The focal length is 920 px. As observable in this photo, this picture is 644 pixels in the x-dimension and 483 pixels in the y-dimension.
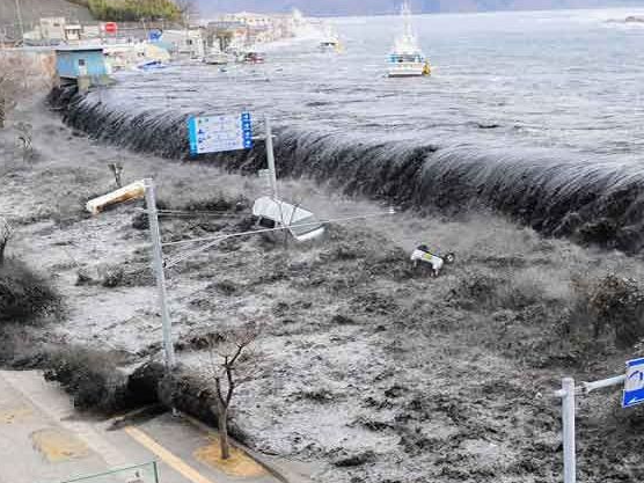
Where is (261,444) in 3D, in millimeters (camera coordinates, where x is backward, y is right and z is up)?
(-20934, -1389, -4632)

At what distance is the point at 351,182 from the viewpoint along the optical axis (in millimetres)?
46437

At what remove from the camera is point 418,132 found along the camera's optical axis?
168 feet

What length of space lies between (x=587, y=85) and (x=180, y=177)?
36247mm

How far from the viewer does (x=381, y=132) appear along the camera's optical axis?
5218 centimetres

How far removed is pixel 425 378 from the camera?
2411 centimetres

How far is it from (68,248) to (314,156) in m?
15.0

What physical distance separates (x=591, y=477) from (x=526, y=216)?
19.4 metres

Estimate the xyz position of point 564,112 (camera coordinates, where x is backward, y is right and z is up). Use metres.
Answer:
(-56.73, 15.05, 7.97)

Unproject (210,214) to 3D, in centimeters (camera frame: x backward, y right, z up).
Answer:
(-4342, -529, 126)

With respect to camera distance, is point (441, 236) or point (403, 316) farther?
point (441, 236)

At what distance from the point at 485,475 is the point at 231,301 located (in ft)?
49.4

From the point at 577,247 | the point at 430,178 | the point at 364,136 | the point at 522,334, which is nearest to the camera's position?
the point at 522,334

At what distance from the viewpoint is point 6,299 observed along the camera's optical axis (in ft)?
97.8

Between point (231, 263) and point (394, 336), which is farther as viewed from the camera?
point (231, 263)

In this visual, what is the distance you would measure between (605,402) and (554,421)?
1366mm

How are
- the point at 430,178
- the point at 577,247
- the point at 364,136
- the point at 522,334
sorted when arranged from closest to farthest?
1. the point at 522,334
2. the point at 577,247
3. the point at 430,178
4. the point at 364,136

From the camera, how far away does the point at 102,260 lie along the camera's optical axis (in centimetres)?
3857

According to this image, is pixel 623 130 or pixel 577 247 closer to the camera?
pixel 577 247

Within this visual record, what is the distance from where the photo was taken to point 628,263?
101 ft

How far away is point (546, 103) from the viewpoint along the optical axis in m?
62.0

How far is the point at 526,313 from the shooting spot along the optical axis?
1087 inches

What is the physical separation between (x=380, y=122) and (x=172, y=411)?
37265mm
